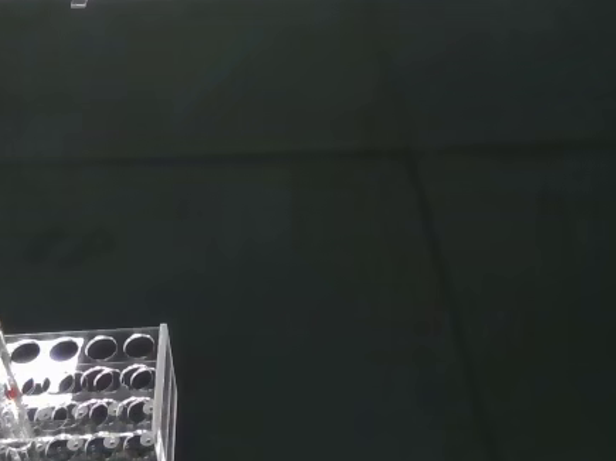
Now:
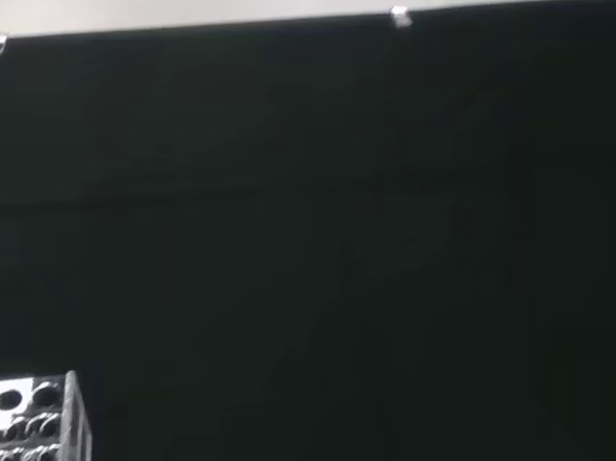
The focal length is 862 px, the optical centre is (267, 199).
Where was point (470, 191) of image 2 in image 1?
[569, 162]
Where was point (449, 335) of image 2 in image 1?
[548, 309]
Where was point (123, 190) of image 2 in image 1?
[207, 147]
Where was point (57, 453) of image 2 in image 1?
[148, 404]
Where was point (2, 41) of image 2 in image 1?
out of view
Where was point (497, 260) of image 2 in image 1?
[599, 234]
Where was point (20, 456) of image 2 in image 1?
[109, 406]
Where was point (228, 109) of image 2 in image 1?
[313, 70]
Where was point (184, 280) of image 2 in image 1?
[270, 240]
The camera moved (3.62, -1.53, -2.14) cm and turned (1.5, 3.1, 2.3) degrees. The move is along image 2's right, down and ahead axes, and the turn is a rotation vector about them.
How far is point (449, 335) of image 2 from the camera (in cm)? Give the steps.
Same point in image 1: (548, 309)
Lens distortion: small
Corrected for the turn = (548, 309) rotated by (-1.5, -3.1, -2.3) degrees = (503, 320)
Parallax in x = 503 - 449 = 54 px
Pixels from centre = 503 - 267 = 236 px
Depth = (focal length · move right - pixels from centre · move ahead) / parallax = (862 · 3.62 - 236 · (-2.14)) / 54 = (3120.44 - (-505.04)) / 54 = 3625.48 / 54 = 67.1 cm
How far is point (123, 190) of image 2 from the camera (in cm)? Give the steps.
Same point in image 1: (207, 147)
Lens distortion: small
Corrected for the turn = (207, 147) rotated by (-1.5, -3.1, -2.3) degrees = (158, 173)
Parallax in x = 158 - 123 = 35 px
Pixels from centre = 158 - 267 = -109 px
Depth = (focal length · move right - pixels from centre · move ahead) / parallax = (862 · 3.62 - (-109) · (-2.14)) / 35 = (3120.44 - 233.26) / 35 = 2887.18 / 35 = 82.5 cm
